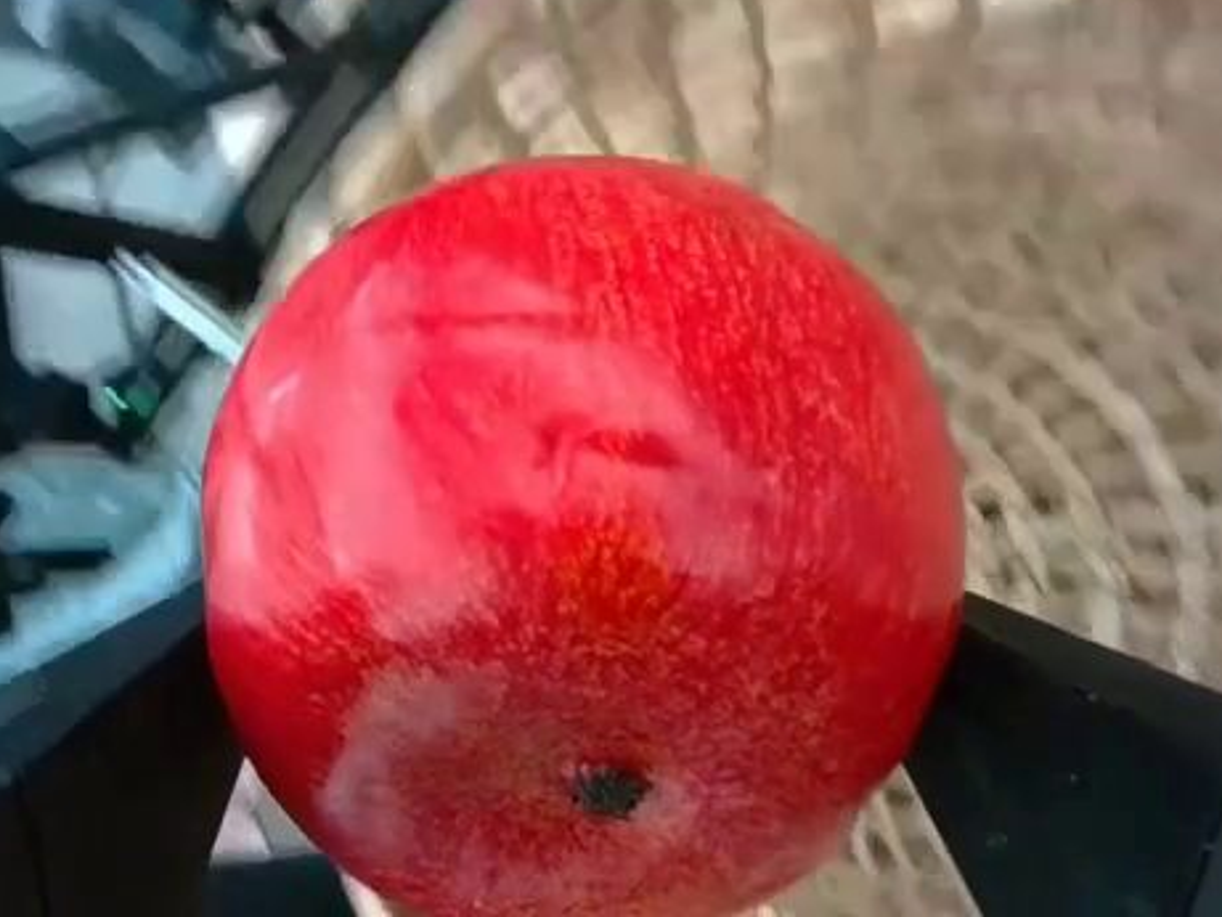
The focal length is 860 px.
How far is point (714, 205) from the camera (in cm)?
7.8
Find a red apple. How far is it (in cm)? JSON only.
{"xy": [576, 518], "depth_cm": 6.6}
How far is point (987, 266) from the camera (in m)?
0.292
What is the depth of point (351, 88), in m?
0.570
